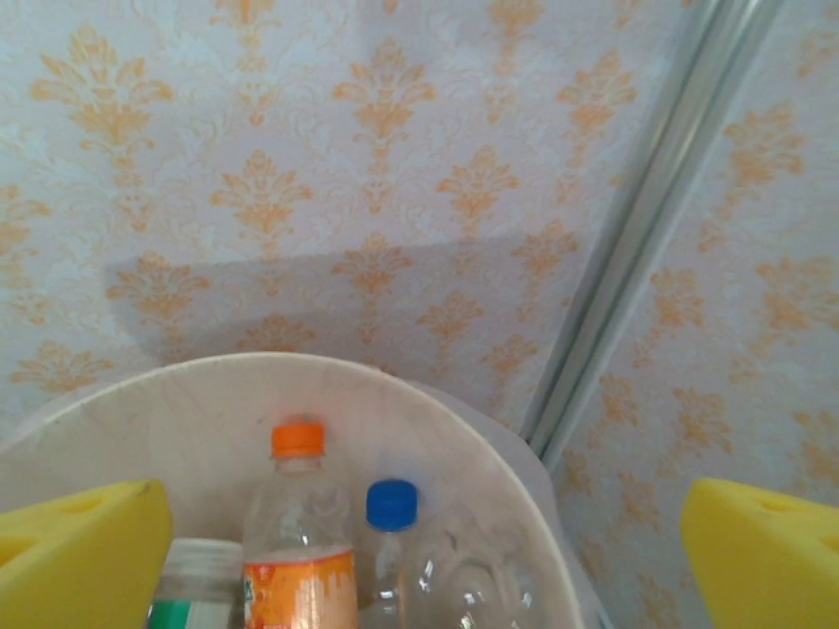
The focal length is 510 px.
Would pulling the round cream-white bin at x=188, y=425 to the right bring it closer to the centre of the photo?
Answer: yes
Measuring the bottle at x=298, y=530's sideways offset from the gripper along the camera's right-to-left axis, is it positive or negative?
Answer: positive
